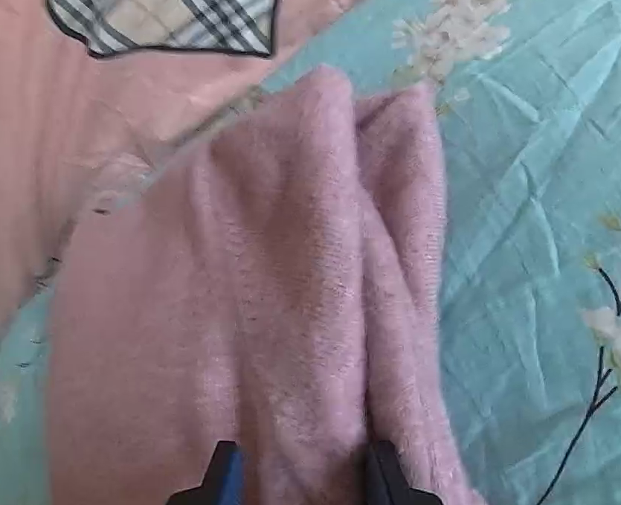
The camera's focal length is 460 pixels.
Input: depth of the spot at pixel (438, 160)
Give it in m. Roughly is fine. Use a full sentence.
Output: From the lens, the spot at pixel (438, 160) is about 0.17m away.
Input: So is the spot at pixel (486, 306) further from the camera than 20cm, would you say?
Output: No
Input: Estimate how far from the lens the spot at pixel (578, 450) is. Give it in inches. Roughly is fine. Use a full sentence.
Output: Measured from the camera, the spot at pixel (578, 450) is 4in away.
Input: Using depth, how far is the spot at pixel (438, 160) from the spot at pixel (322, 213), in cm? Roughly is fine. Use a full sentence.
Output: The real-world distance between the spot at pixel (438, 160) and the spot at pixel (322, 213) is approximately 6cm.
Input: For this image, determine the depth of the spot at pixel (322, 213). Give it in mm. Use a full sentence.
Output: The spot at pixel (322, 213) sits 143mm from the camera.
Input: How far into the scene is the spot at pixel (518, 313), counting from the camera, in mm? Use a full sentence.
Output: The spot at pixel (518, 313) is at a depth of 141mm.
